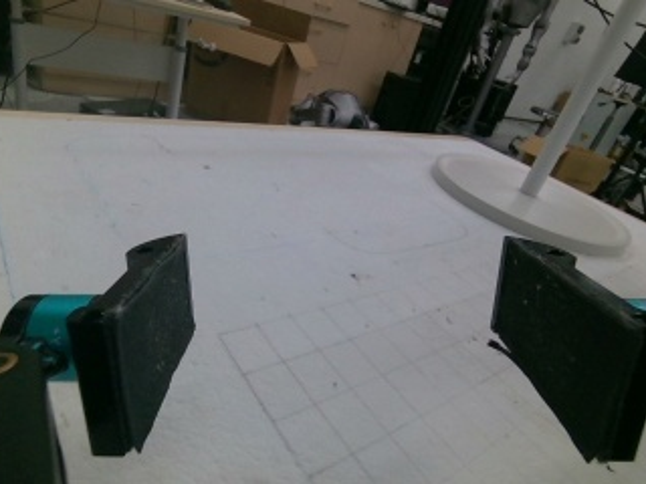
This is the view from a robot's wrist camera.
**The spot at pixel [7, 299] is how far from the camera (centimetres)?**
16.7 cm

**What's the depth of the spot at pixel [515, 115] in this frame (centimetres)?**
400.6 cm

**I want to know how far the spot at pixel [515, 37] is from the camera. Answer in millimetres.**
3446 mm

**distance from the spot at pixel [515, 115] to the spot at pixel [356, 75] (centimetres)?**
176.7 cm

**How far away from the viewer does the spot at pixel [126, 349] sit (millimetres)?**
66 mm

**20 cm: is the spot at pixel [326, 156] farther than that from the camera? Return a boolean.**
true

